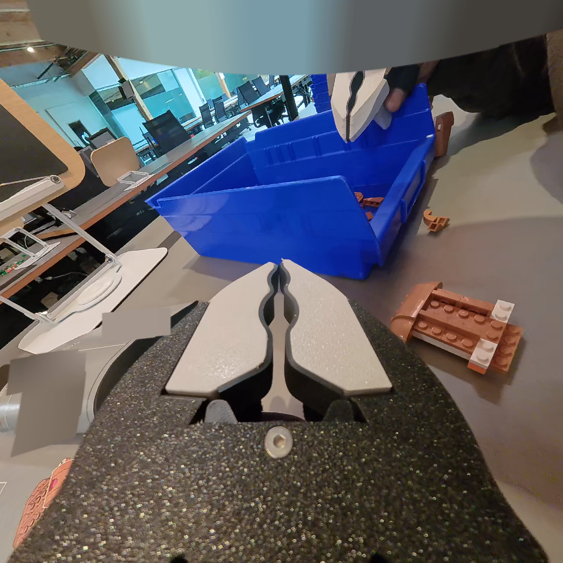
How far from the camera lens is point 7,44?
4.15m

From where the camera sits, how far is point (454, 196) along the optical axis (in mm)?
259

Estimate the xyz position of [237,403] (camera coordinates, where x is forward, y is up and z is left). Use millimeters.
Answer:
(70, -36, 13)

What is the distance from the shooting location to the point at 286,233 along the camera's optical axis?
8.61 inches

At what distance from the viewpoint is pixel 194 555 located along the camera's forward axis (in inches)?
1.45

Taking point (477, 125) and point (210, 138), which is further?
point (210, 138)

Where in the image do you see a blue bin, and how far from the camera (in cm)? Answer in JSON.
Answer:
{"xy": [274, 225], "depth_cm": 21.9}

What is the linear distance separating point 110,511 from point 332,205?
0.17 meters

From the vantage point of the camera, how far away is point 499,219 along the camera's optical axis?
0.704 ft

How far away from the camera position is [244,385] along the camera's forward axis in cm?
6.7

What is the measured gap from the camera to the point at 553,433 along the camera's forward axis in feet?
0.37

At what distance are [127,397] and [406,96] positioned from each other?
347 millimetres

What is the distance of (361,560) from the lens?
0.119 ft

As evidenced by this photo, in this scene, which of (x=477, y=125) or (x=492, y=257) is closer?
(x=492, y=257)

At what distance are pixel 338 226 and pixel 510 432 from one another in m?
0.15

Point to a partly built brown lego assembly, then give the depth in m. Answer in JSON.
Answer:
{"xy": [456, 326], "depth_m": 0.140}

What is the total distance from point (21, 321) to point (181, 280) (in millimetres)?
1524

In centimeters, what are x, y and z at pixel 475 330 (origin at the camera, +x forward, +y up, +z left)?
(13.7, -2.8, -11.2)

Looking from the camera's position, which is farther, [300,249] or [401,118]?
[401,118]
